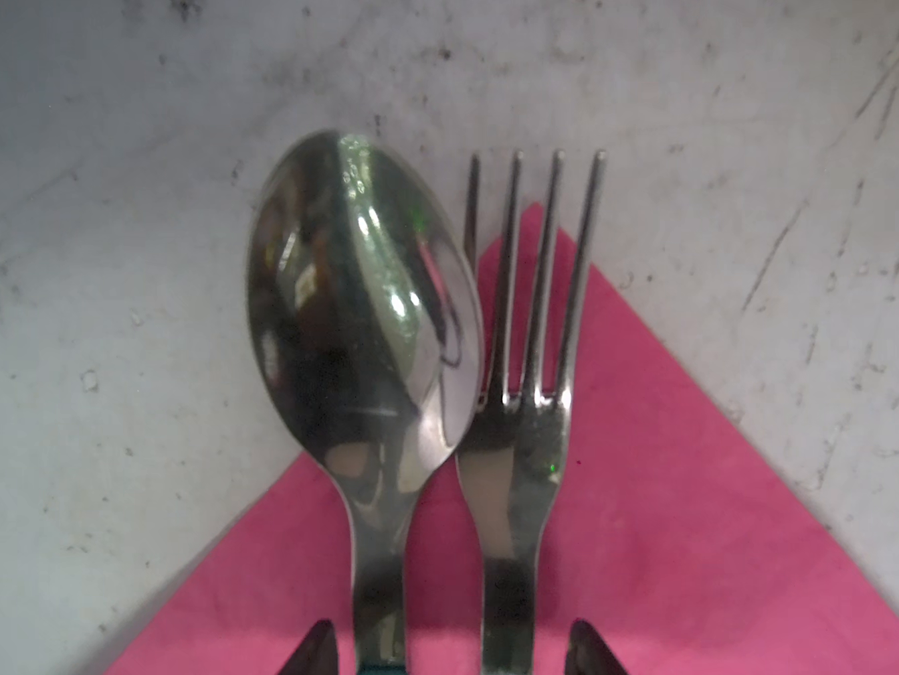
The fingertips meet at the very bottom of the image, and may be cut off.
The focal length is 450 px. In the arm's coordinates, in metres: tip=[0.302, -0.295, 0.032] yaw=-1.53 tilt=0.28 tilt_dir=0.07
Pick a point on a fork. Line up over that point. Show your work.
Fork: at (519, 448)
Where the gripper would land: (451, 619)
Offset right in the picture ≈ 0.015 m
Offset up in the picture ≈ 0.038 m
Picture right, in the arm's axes = (cos(yaw), sin(yaw)) = (cos(-1.53), sin(-1.53)) = (0.041, -0.999)
Picture up, in the arm's axes = (-sin(yaw), cos(yaw)) = (0.999, 0.041)
Move = offset right × picture right + offset up × picture up = 0.015 × (0.041, -0.999) + 0.038 × (0.999, 0.041) = (0.039, -0.013) m
Goal = tip + move = (0.302, -0.295) + (0.039, -0.013) = (0.341, -0.308) m
Length of the move = √(0.039² + (-0.013)²) = 0.041 m
Lined up before the move (within 0.02 m)? 0.041 ≥ 0.02, so no
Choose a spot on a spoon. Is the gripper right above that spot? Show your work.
Spoon: at (364, 309)
Where the gripper would land: (451, 619)
Offset right in the picture ≈ -0.013 m
Offset up in the picture ≈ 0.066 m
Picture right, in the arm's axes = (cos(yaw), sin(yaw)) = (cos(-1.53), sin(-1.53)) = (0.041, -0.999)
Picture up, in the arm's axes = (-sin(yaw), cos(yaw)) = (0.999, 0.041)
Move = offset right × picture right + offset up × picture up = -0.013 × (0.041, -0.999) + 0.066 × (0.999, 0.041) = (0.065, 0.016) m
Goal = tip + move = (0.302, -0.295) + (0.065, 0.016) = (0.367, -0.279) m
Length of the move = √(0.065² + 0.016²) = 0.067 m
Lined up (within 0.02 m)? 0.067 ≥ 0.02, so no
